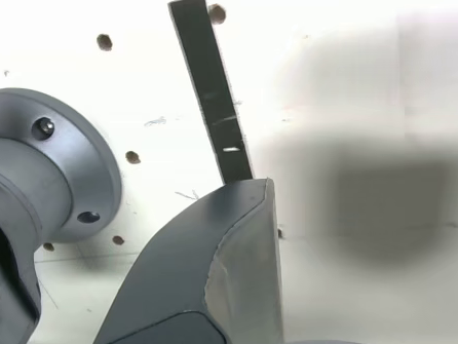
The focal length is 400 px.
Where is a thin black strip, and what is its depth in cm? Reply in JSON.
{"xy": [189, 14], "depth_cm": 20.0}
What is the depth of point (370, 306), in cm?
29.5
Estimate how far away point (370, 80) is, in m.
0.208
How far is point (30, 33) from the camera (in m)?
0.214
